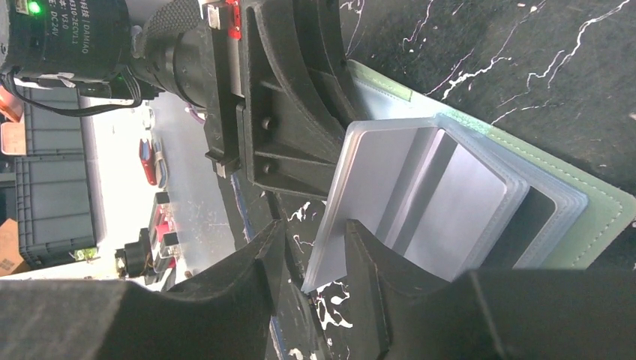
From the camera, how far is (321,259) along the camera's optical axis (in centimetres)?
15.1

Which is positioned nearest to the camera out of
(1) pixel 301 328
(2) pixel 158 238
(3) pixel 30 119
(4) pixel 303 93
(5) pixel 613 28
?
(5) pixel 613 28

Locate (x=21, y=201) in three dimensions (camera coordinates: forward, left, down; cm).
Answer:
(189.9, 175.6, 10.6)

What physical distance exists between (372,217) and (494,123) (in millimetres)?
68

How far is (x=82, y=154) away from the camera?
7.066 feet

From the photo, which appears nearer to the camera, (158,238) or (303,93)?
(303,93)

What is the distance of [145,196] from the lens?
933 mm

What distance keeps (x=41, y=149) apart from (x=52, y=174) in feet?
0.619

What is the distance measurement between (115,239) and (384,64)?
230.8 centimetres

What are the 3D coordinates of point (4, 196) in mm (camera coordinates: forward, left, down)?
(2066, 2018, 86)

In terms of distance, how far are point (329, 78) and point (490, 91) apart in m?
0.078

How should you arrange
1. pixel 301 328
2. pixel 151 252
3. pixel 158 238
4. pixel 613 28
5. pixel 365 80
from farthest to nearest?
pixel 151 252
pixel 158 238
pixel 301 328
pixel 365 80
pixel 613 28

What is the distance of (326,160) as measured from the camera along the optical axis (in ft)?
0.573

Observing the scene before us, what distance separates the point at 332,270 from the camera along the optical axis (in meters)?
0.161

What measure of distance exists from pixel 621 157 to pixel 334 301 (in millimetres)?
202

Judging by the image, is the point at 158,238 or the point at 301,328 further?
the point at 158,238

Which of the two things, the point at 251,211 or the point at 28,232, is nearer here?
the point at 251,211

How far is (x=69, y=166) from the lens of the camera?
208.8 cm

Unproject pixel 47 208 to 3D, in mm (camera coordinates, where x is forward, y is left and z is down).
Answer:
(1943, 1638, 149)

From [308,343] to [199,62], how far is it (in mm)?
260

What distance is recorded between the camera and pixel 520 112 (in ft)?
0.439

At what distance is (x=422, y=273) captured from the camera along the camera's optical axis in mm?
81

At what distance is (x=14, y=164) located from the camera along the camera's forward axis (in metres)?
1.969
